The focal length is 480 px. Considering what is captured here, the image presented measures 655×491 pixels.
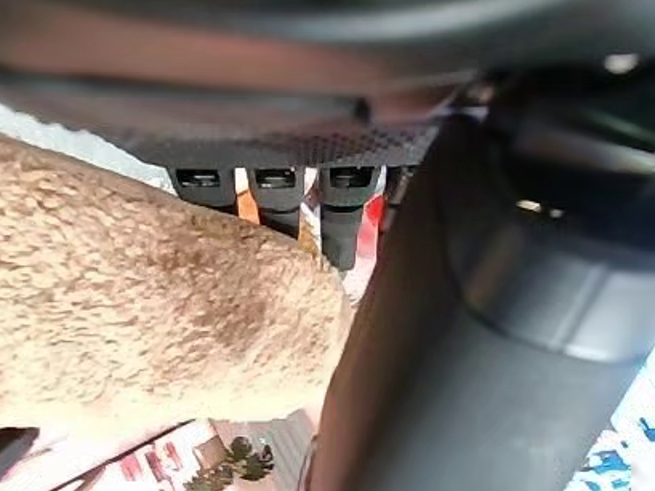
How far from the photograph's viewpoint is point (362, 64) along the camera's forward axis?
0.261 ft

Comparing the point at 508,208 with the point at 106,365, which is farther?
the point at 106,365

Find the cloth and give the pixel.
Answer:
[64, 293]

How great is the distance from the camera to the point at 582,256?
0.231ft

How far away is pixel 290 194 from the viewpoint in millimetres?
121

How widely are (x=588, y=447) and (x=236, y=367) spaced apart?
0.249 feet

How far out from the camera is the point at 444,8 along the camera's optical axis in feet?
0.237

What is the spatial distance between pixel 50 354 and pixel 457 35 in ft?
0.304

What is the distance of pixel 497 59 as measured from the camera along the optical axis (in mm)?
77

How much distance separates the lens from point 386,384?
88 mm

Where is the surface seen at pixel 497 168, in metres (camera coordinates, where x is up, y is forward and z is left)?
(0.012, 0.079, -0.026)

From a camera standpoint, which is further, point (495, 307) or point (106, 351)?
point (106, 351)

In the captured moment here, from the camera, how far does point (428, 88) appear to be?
0.083 meters

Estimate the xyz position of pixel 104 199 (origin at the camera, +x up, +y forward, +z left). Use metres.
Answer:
(0.008, 0.087, 0.041)

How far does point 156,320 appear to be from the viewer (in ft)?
0.331

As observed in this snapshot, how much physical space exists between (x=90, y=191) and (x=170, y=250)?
0.069 ft

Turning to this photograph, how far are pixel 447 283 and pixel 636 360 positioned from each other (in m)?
0.032

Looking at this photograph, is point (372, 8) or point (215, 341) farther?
point (215, 341)
